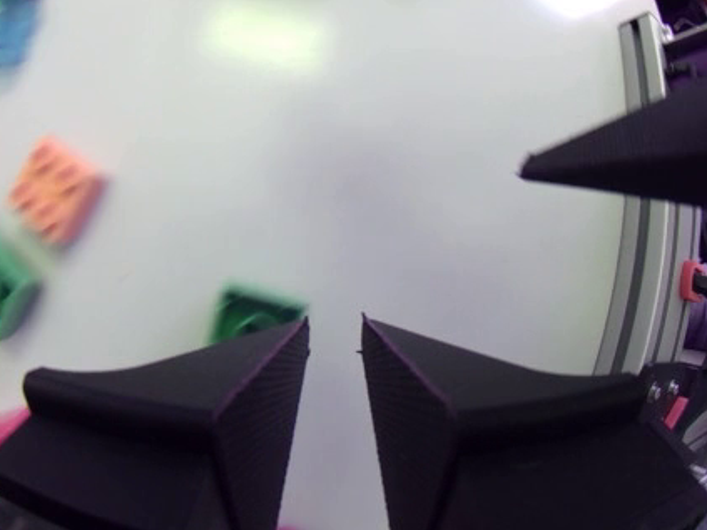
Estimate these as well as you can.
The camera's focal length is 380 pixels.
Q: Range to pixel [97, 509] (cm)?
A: roughly 2.8 centimetres
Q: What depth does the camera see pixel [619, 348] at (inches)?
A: roughly 8.1 inches
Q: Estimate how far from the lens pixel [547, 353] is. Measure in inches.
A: roughly 8.0 inches
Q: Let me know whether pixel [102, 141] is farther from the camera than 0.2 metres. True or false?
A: false
